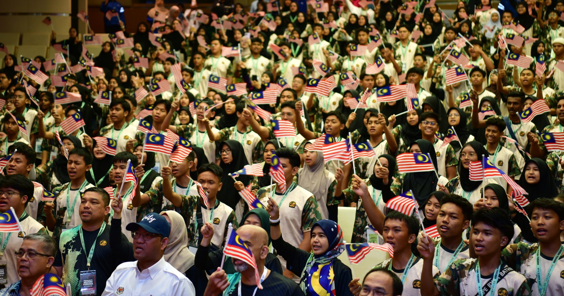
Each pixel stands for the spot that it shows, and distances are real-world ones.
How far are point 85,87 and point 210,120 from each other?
11.5 feet

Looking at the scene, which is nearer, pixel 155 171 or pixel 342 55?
pixel 155 171

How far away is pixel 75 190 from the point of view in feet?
21.9

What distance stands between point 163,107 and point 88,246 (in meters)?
4.98

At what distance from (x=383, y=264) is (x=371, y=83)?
6682 mm

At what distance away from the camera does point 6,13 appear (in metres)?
18.7

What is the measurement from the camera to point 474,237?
14.8 ft

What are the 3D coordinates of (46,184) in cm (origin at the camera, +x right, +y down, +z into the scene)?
(-340, 53, 848)

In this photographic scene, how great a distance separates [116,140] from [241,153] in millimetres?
2288

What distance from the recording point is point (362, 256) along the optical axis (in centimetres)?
492

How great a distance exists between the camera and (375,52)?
1320 cm

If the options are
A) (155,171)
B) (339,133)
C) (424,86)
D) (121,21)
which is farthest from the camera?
(121,21)

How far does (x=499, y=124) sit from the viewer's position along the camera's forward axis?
7.77m

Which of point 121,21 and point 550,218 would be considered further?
point 121,21

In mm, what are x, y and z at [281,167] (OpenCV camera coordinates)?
(-3, 207, 6293)

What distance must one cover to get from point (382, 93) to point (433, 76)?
3.13 m

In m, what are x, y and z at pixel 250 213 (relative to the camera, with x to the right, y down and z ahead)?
(-0.27, 0.55, 4.92)

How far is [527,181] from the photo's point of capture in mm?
6633

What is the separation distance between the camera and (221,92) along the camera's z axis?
11.7m

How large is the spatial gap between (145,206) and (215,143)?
272 cm

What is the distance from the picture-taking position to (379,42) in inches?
486

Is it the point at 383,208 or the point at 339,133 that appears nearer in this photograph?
the point at 383,208

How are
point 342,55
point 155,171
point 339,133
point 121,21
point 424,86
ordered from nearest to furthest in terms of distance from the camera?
point 155,171, point 339,133, point 424,86, point 342,55, point 121,21
